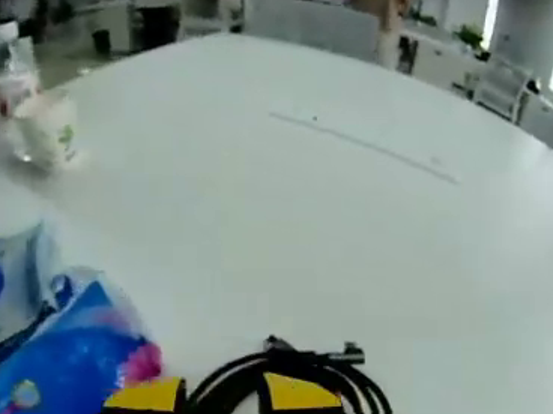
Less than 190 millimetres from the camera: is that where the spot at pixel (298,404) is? Yes
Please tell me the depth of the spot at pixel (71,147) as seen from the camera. Approx. 283 millimetres
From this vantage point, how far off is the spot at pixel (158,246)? Approx. 230 millimetres
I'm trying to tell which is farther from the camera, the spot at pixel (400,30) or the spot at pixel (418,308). The spot at pixel (400,30)
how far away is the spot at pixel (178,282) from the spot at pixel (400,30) Approx. 2932 millimetres
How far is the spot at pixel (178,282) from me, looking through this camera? Approx. 209 millimetres
